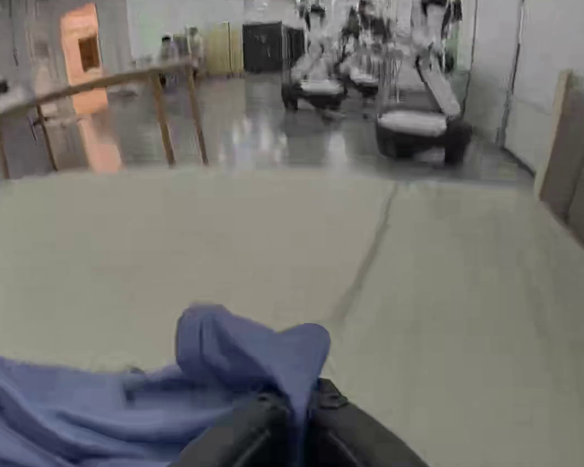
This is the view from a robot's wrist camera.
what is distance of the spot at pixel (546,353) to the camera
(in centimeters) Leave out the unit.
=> 32.4
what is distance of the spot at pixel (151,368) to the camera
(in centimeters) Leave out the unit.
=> 34.3
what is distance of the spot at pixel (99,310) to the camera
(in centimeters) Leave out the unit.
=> 42.1
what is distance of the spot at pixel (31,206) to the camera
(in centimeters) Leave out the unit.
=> 74.9
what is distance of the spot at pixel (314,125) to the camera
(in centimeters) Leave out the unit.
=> 306.6
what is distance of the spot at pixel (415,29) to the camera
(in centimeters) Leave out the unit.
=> 167.8
